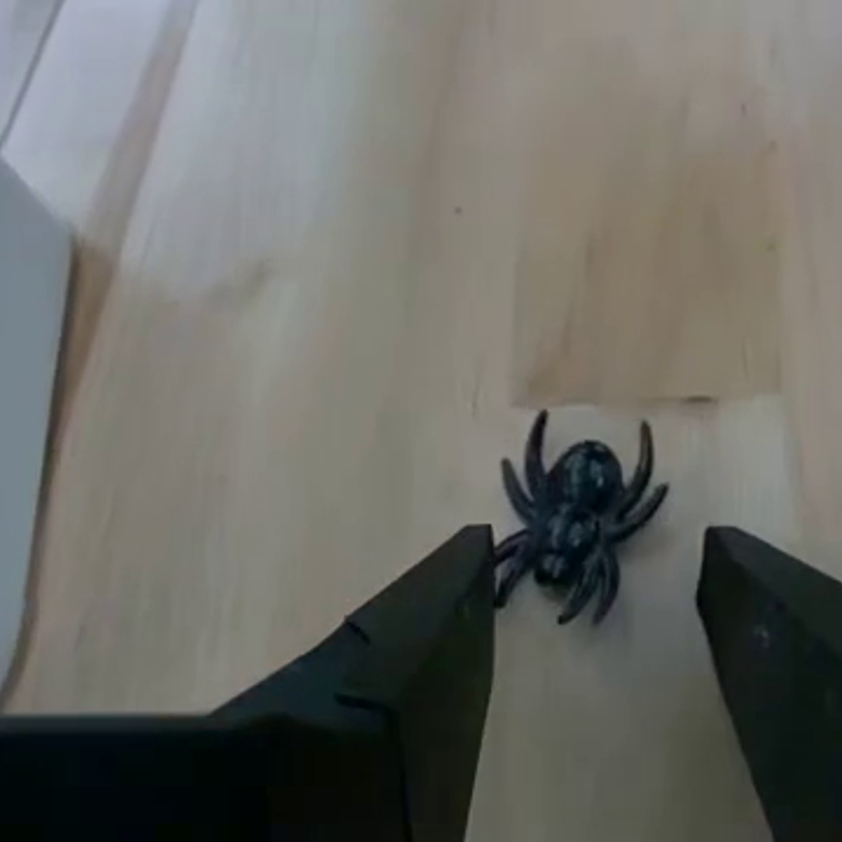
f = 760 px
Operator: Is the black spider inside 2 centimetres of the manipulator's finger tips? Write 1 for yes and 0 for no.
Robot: 1
